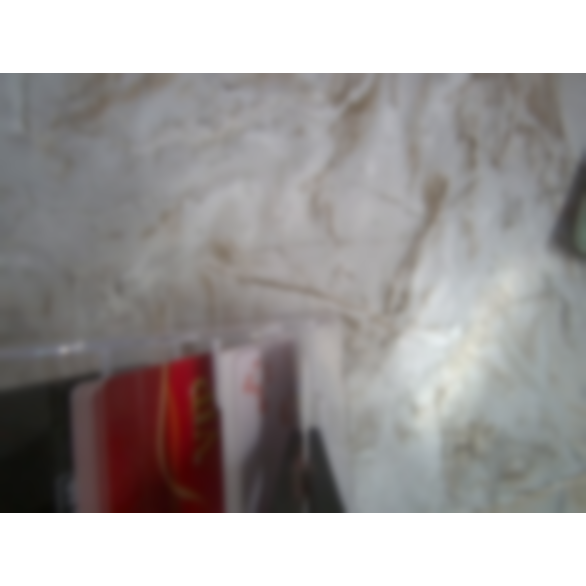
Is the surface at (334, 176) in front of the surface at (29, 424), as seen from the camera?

Nope

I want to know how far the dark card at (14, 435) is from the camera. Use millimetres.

Roughly 73 mm.

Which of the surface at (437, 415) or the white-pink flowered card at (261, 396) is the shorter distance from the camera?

Closer: the white-pink flowered card at (261, 396)

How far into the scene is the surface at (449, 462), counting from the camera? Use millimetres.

Somewhere near 128 mm.

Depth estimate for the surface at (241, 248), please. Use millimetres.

I'd estimate 138 mm.

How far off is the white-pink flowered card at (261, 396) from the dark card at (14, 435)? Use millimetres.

Somewhere around 71 mm.

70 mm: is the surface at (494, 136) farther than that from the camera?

Yep

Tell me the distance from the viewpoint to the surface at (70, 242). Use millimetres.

Somewhere near 141 mm.

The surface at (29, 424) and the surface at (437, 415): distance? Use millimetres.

approx 168 mm

